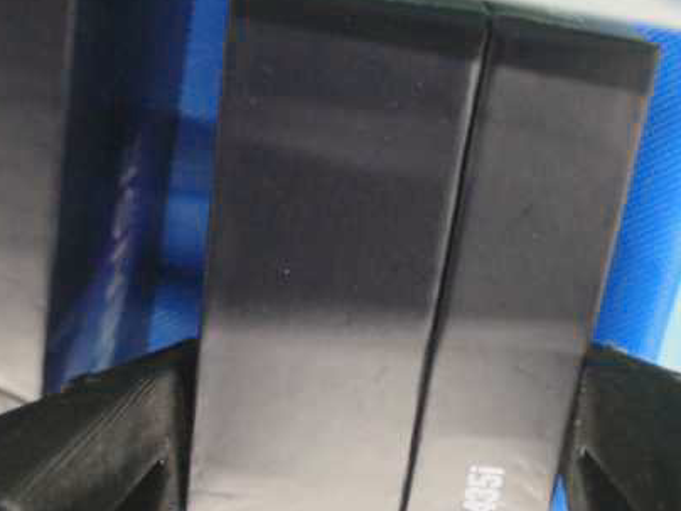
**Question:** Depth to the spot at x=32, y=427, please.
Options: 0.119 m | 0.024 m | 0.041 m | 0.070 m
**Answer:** 0.119 m

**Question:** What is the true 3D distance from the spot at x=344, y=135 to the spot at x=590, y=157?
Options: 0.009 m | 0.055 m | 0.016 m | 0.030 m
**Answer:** 0.030 m

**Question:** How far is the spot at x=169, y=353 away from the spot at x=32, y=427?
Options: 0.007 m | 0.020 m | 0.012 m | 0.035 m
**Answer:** 0.035 m

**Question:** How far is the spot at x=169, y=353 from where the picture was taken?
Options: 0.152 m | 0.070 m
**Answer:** 0.152 m

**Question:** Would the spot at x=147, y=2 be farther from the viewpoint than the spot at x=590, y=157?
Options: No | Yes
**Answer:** Yes

